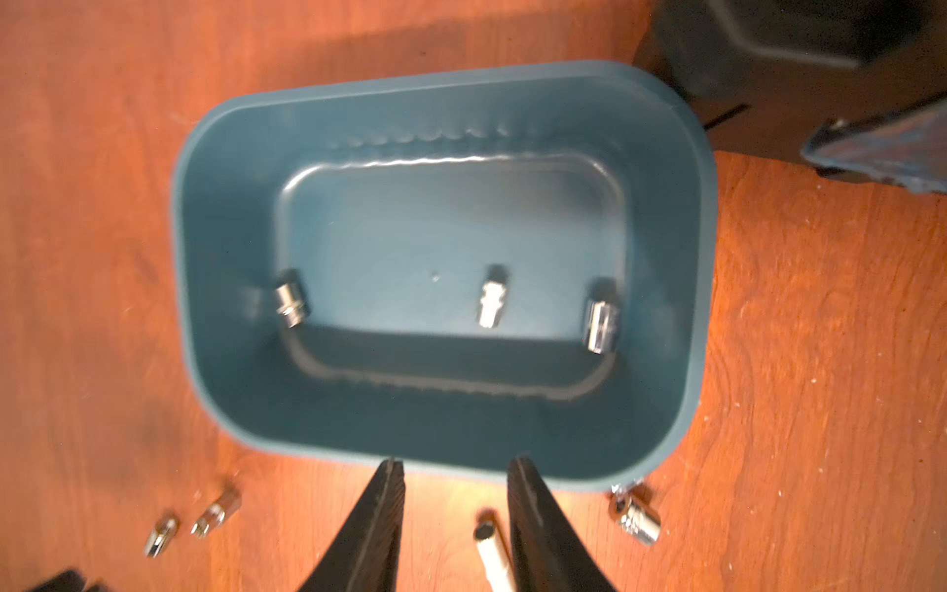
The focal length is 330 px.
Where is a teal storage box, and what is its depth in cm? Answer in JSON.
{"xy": [392, 192], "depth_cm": 21.0}
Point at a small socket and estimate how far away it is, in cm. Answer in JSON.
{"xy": [225, 506], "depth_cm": 25.4}
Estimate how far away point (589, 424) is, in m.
0.176
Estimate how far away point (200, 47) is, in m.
0.226
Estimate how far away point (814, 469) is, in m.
0.188
